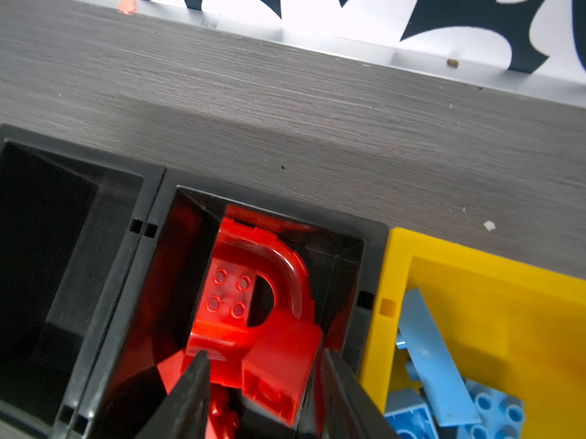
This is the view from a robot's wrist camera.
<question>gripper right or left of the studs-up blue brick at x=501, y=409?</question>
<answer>Left.</answer>
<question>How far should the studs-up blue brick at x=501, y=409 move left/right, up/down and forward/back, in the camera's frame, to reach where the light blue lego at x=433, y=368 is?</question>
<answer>Left: 4.6 cm; up: 2.8 cm; back: 1.0 cm.</answer>
